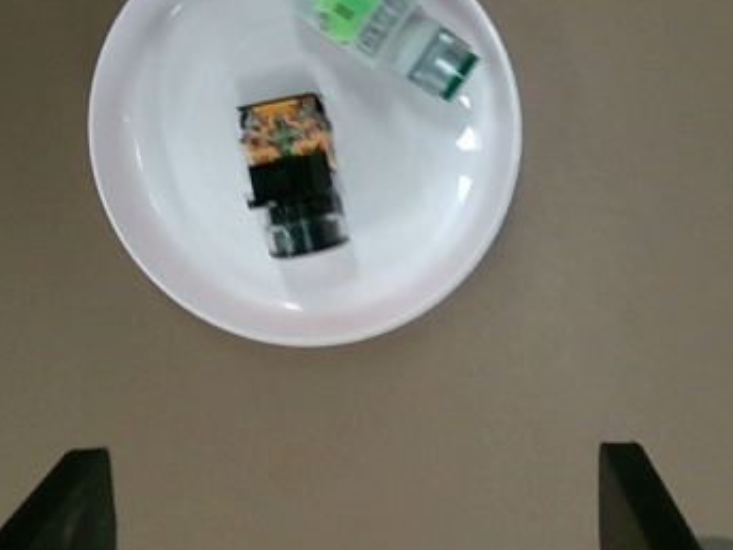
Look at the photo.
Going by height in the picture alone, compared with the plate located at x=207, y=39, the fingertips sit lower.
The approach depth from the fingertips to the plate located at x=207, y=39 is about 0.209m.
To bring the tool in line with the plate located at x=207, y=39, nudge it left.
